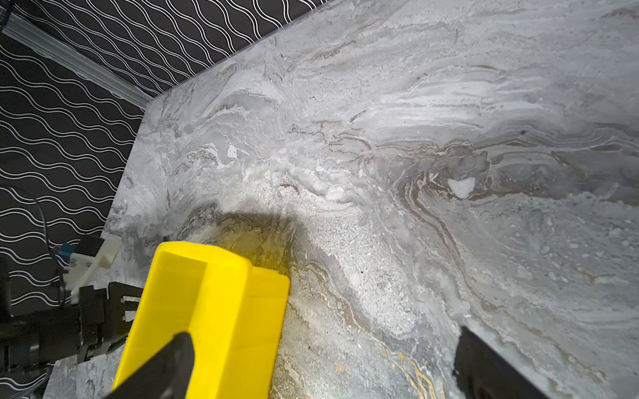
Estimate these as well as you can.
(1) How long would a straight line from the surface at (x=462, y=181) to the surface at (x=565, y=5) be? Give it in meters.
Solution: 0.165 m.
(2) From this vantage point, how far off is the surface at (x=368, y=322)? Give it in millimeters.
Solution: 237 mm.
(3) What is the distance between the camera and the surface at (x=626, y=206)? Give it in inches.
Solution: 6.4 in.
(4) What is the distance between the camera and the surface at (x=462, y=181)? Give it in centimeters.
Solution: 22.6 cm.
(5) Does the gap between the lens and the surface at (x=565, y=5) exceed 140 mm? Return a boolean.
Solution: True
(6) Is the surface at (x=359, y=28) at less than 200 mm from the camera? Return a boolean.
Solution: False
